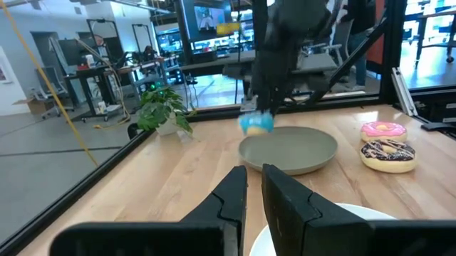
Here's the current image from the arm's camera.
<question>How far forward of the tool tip is the grey plate at pixel (298, 148), along the tool axis (metres)?</question>
<answer>0.349m</answer>
<question>what's the forward distance to the brown mini donut at pixel (388, 156) from the fingertips along the tool axis
In metres, please.</question>
<answer>0.247m</answer>
<question>can u tell if the grey plate at pixel (298, 148) is left or right of gripper</question>
<answer>Right</answer>
<question>Left/right offset of the brown mini donut at pixel (388, 156) with respect to the end effector (metres)?</question>
<answer>Right: 0.253m</answer>
